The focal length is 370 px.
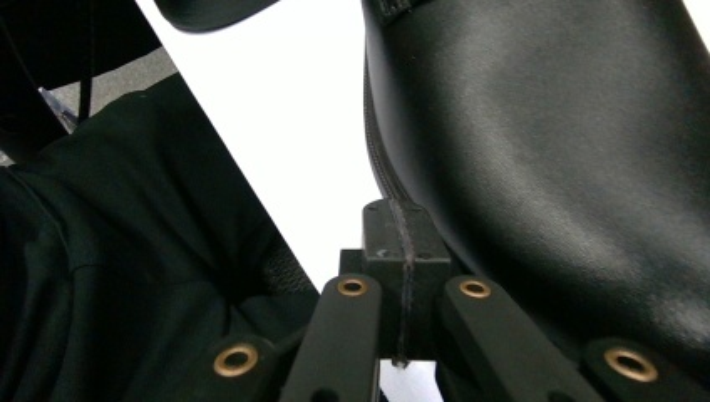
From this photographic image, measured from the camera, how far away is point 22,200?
0.816ft

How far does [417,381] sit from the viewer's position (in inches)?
3.84

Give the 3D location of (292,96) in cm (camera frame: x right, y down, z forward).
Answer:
(-3.3, -5.5, 19.3)

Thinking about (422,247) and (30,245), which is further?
(30,245)

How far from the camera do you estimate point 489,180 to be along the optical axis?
0.111 meters

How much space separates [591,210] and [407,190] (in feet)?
0.179

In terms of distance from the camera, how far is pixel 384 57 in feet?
0.447

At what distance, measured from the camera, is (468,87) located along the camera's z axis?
0.116m

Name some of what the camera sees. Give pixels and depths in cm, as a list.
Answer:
- leather (545, 168): 10.6 cm

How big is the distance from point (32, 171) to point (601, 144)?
385mm

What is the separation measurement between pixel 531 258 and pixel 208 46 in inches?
8.72

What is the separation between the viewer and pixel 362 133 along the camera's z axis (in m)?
0.171

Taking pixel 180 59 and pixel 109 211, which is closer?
pixel 180 59

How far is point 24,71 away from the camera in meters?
0.374

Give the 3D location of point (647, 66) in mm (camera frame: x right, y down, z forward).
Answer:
(85, -39, 105)

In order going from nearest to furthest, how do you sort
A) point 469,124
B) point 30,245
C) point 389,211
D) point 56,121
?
point 389,211 → point 469,124 → point 30,245 → point 56,121

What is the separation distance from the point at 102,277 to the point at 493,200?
0.239 metres

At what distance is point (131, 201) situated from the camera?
0.296 m
